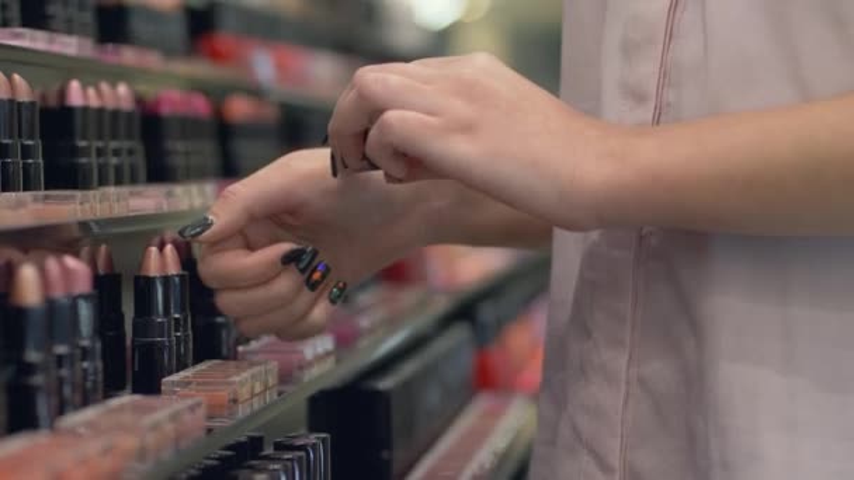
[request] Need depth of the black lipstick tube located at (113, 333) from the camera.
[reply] 40.3 in
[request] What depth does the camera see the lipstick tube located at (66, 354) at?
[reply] 34.8 in
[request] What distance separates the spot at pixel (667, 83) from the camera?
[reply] 41.2 in
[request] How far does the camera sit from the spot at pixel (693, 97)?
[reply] 40.7 in
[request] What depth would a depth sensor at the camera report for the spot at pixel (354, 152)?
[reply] 40.4 in
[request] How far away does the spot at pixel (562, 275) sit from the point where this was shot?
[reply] 45.0 in
